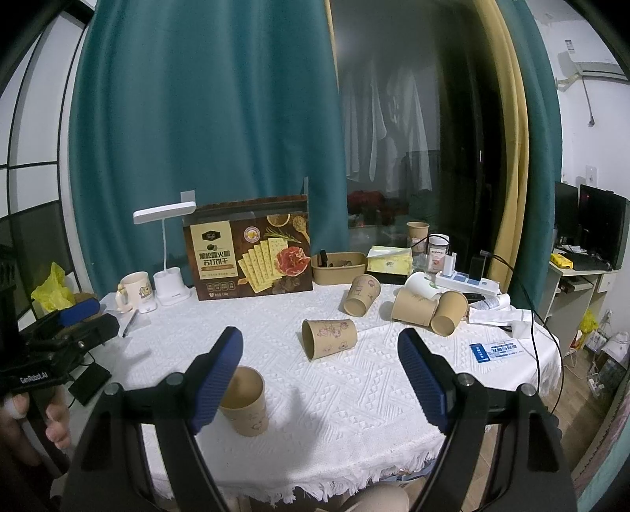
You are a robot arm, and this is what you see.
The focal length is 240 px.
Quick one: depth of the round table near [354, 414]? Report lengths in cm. 29.2 centimetres or so.
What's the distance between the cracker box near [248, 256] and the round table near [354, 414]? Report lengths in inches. Best guess: 17.6 inches.
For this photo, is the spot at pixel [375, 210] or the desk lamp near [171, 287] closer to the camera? The desk lamp near [171, 287], by the look of it.
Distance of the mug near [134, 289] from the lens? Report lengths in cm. The depth is 53.8 centimetres.
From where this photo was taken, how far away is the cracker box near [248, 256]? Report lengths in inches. I'd say 23.6 inches.
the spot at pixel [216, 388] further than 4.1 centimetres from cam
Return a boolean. True
